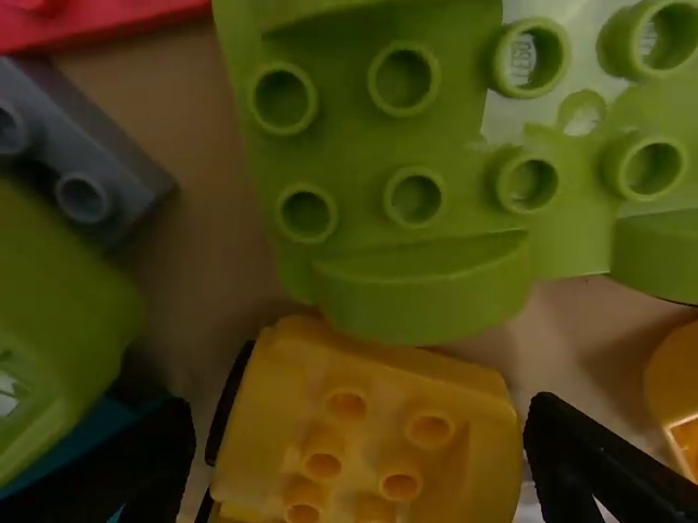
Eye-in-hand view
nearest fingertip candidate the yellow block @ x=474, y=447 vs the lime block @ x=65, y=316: yellow block
